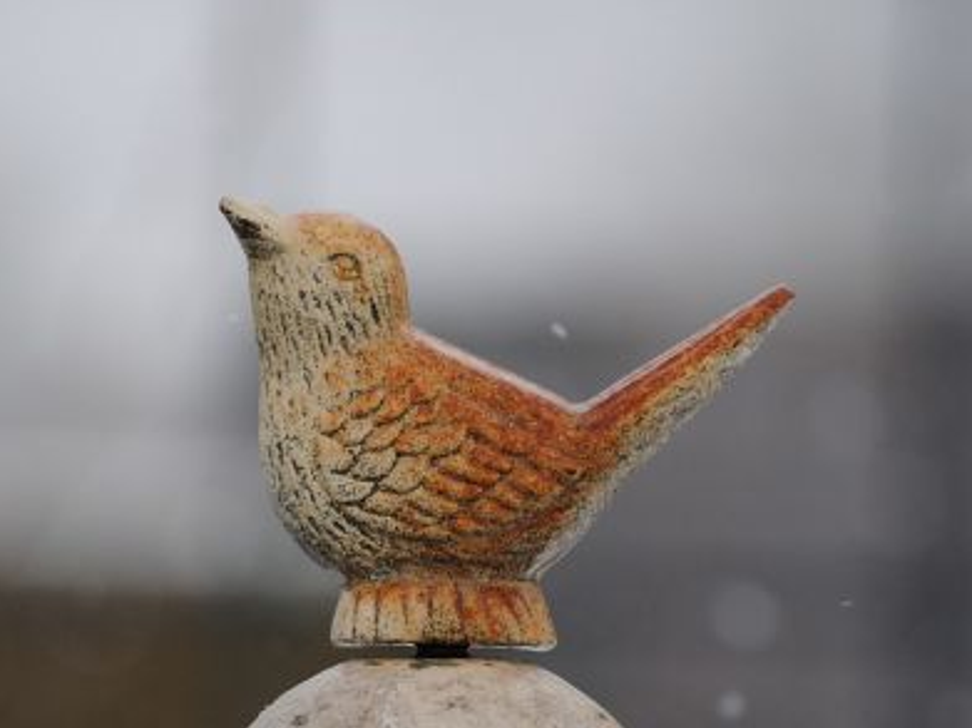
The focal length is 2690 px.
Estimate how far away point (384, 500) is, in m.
0.50
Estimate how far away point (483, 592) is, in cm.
51.0
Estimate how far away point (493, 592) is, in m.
0.51
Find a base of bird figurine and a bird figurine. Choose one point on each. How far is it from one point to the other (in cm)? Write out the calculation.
Base of bird figurine: at (443, 614), depth ≈ 50.6 cm
Bird figurine: at (436, 438), depth ≈ 49.9 cm
Difference across the image ≈ 3.3 cm
Depth difference = 50.6 - 49.9 = 0.7 cm
Straight-line distance = √(difference across the image² + depth difference²) = √(3.3² + 0.7²) = 3.4 cm
